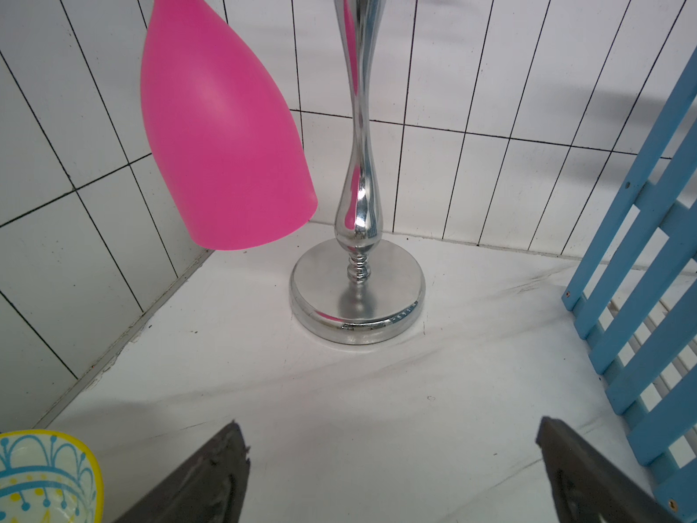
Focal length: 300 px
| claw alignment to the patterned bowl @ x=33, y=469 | Left 18.1cm; down 6.9cm |
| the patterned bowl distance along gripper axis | 2.9cm |
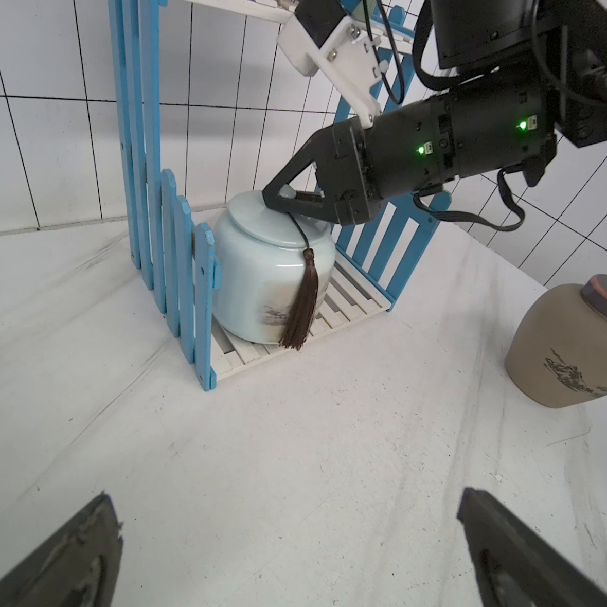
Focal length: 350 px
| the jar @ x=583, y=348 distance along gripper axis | 25.3cm |
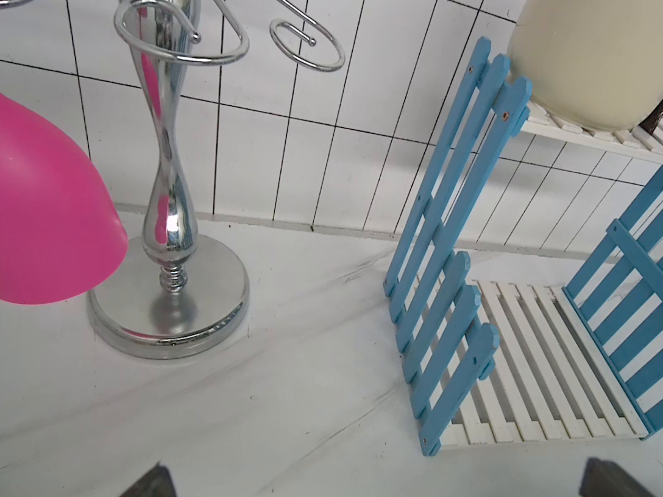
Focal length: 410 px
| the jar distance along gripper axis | 23.1cm |
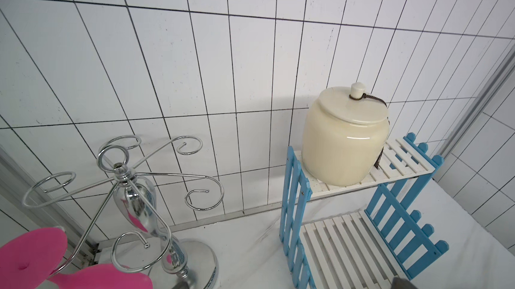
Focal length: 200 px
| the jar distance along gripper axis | 19.5cm |
